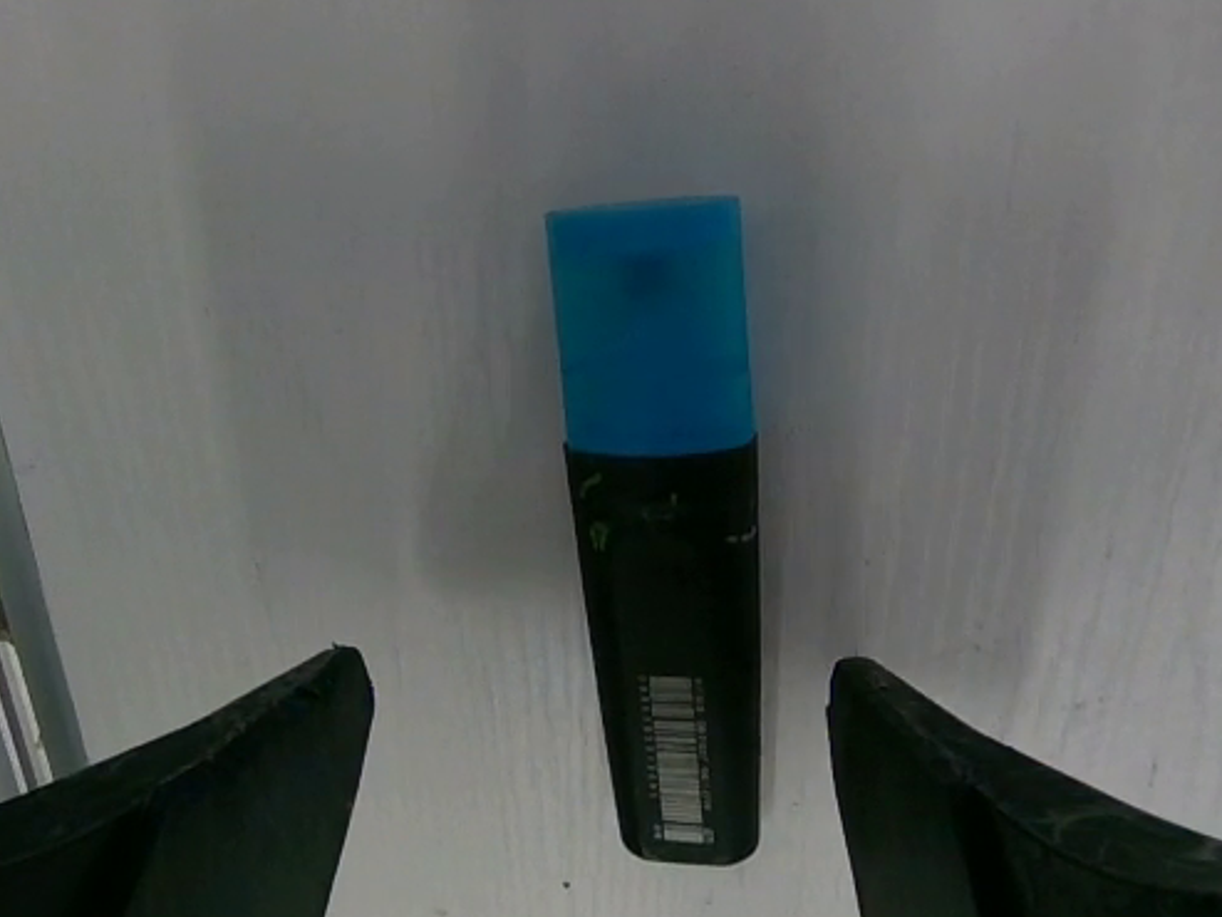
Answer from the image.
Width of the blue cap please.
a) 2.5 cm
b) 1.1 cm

a

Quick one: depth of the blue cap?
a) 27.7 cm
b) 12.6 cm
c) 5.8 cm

b

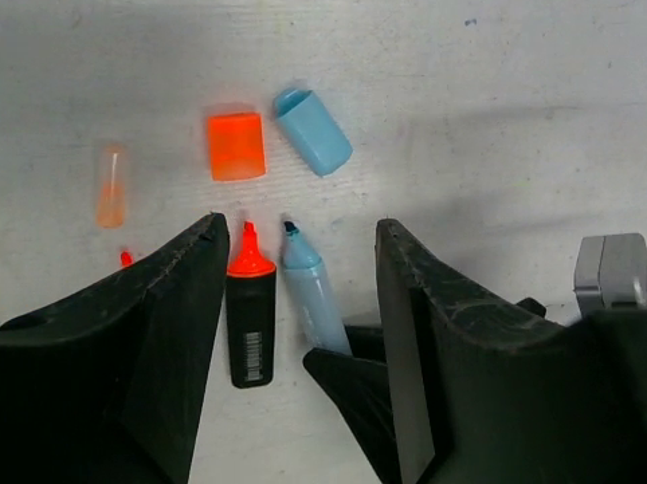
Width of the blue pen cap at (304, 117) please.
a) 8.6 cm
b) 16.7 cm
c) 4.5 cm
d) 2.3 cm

d

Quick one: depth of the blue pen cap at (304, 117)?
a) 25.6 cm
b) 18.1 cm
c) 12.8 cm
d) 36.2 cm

a

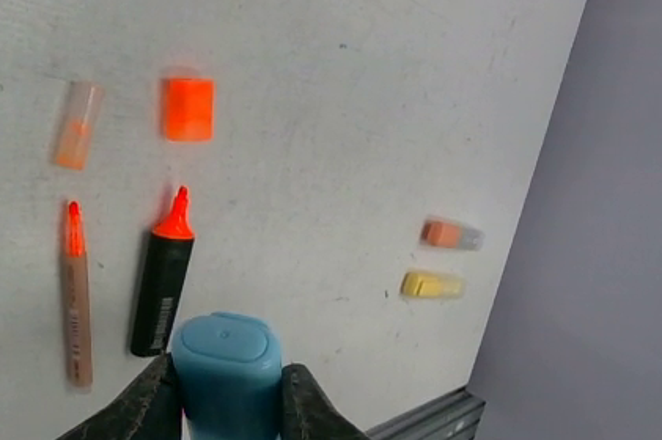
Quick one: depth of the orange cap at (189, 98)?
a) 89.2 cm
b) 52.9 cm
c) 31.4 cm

c

